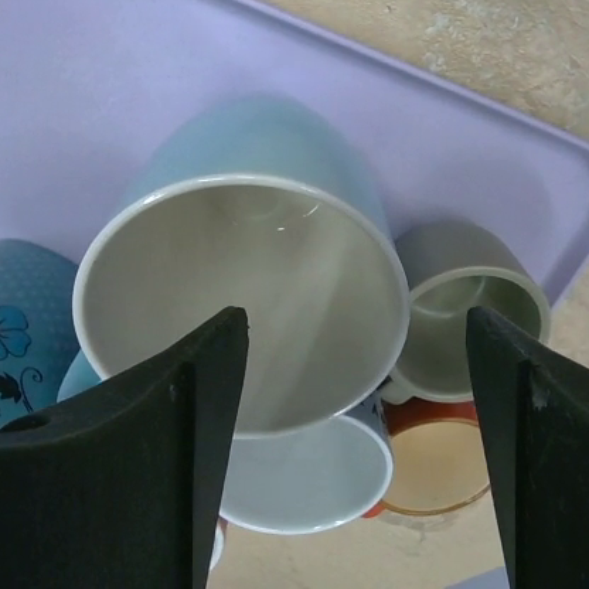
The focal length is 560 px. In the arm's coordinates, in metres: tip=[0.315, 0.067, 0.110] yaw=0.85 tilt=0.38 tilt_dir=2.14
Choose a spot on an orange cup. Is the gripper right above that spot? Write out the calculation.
Orange cup: at (441, 476)
Where the gripper would land: (347, 266)
Gap right in the image ≈ 0.048 m
Gap up in the image ≈ -0.142 m
Image right, in the arm's axes = (cos(yaw), sin(yaw)) = (cos(0.85), sin(0.85)) = (0.660, 0.751)
Image up, in the arm's axes = (-sin(yaw), cos(yaw)) = (-0.751, 0.660)
Move = gap right × image right + gap up × image up = 0.048 × (0.660, 0.751) + (-0.142) × (-0.751, 0.660) = (0.138, -0.058) m
New position = tip + move = (0.315, 0.067) + (0.138, -0.058) = (0.453, 0.009) m
Distance to move = √(0.138² + (-0.058)²) = 0.150 m
Lined up (within 0.02 m)? 0.150 ≥ 0.02, so no
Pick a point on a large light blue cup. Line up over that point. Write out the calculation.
Large light blue cup: at (255, 214)
Where the gripper would land: (347, 266)
Gap right in the image ≈ -0.032 m
Gap up in the image ≈ -0.014 m (measured parallel to the ground, though from here the point appears above the landing spot)
Image right, in the arm's axes = (cos(yaw), sin(yaw)) = (cos(0.85), sin(0.85)) = (0.660, 0.751)
Image up, in the arm's axes = (-sin(yaw), cos(yaw)) = (-0.751, 0.660)
Move = gap right × image right + gap up × image up = -0.032 × (0.660, 0.751) + (-0.014) × (-0.751, 0.660) = (-0.011, -0.033) m
New position = tip + move = (0.315, 0.067) + (-0.011, -0.033) = (0.304, 0.034) m
Distance to move = √((-0.011)² + (-0.033)²) = 0.035 m
Already lined up (within 0.02 m)? 0.035 ≥ 0.02, so no
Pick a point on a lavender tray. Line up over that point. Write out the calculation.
Lavender tray: at (60, 50)
Where the gripper would land: (347, 266)
Gap right in the image ≈ -0.095 m
Gap up in the image ≈ 0.054 m
Image right, in the arm's axes = (cos(yaw), sin(yaw)) = (cos(0.85), sin(0.85)) = (0.660, 0.751)
Image up, in the arm's axes = (-sin(yaw), cos(yaw)) = (-0.751, 0.660)
Move = gap right × image right + gap up × image up = -0.095 × (0.660, 0.751) + 0.054 × (-0.751, 0.660) = (-0.103, -0.036) m
New position = tip + move = (0.315, 0.067) + (-0.103, -0.036) = (0.212, 0.031) m
Distance to move = √((-0.103)² + (-0.036)²) = 0.109 m
Already lined up (within 0.02 m)? 0.109 ≥ 0.02, so no
